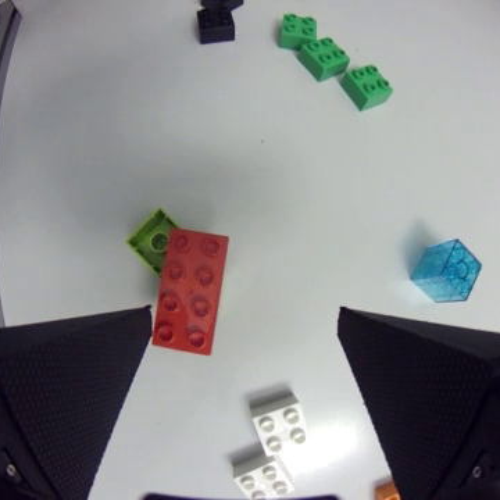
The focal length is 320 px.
**Question:** Ignoring the half of the frame that the lime brick at [153, 238] is in, which half remains to look at, left or right?
**Answer:** Right

**Question:** Moving sideways at a steady speed, the lime brick at [153, 238] would exit the picture slowest by heading which way, right or left?
**Answer:** Right

